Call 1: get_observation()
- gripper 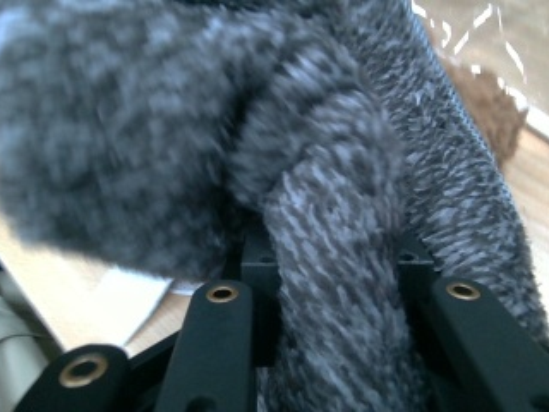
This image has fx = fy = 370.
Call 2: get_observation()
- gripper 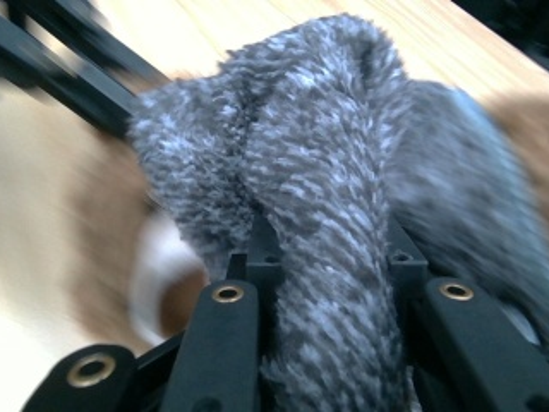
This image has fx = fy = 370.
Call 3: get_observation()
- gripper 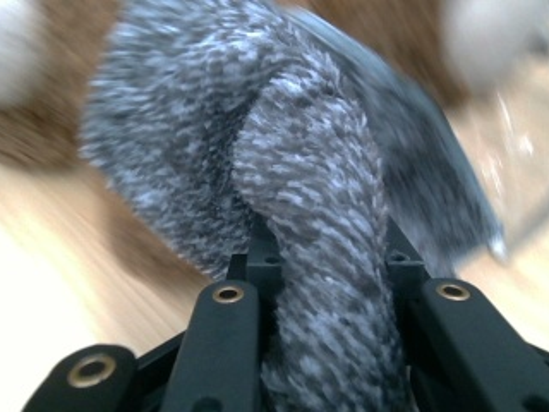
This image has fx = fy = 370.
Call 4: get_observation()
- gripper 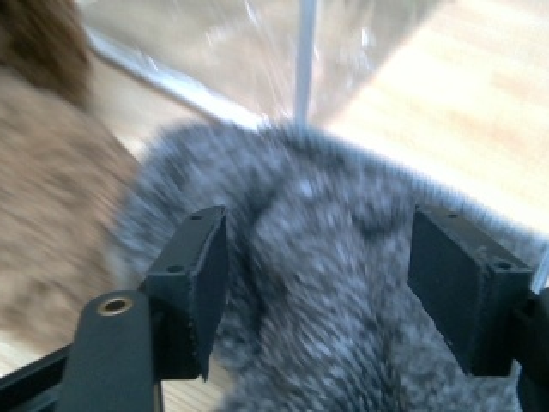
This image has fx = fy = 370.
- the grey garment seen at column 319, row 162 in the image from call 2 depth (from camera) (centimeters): 8
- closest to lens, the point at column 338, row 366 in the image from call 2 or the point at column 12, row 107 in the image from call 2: point at column 338, row 366 in the image from call 2
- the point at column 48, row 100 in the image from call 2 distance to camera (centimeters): 28
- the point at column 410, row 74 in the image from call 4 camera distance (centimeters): 24
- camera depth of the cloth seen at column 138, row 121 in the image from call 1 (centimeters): 7
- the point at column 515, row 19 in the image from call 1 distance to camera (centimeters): 27
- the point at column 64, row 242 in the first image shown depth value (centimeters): 8
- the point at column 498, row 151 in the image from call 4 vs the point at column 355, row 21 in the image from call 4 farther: point at column 355, row 21 in the image from call 4
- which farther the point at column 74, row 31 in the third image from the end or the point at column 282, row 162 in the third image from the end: point at column 74, row 31 in the third image from the end
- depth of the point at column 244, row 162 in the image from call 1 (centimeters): 8
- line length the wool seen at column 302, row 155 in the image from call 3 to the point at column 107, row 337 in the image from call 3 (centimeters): 15
